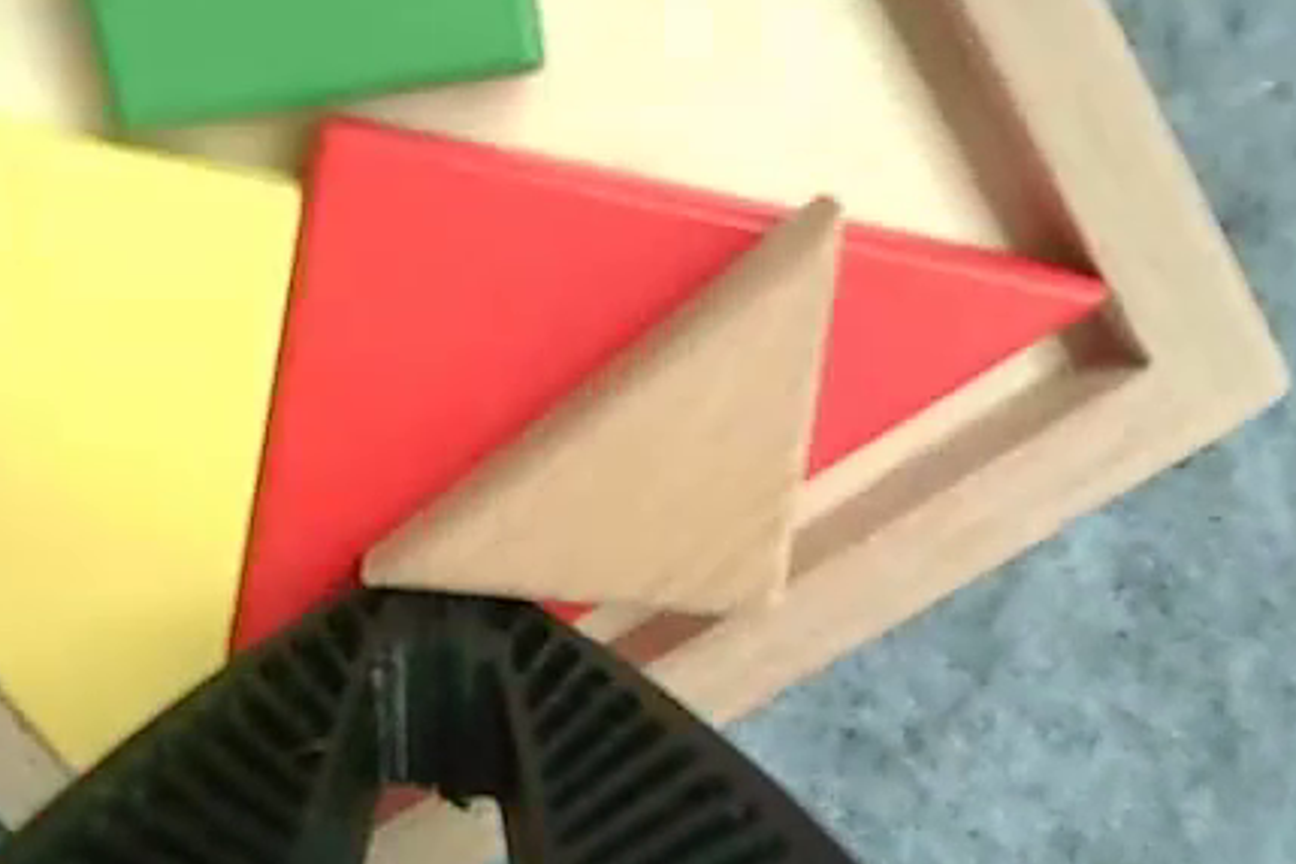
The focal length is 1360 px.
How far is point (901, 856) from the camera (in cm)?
14.3
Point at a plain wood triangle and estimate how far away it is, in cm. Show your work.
Pixel: (663, 436)
Opposite edges: (590, 380), (764, 597)
Span in the image = sqrt((764 - 590)^2 + (597 - 380)^2) = 278 px
Physical span ≈ 2.4 cm
Distance from the camera = focal length * physical span / span in the image = 1360 * 2.4 / 278 = 11.7 cm
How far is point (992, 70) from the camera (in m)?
0.112
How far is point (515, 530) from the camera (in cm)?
11.1
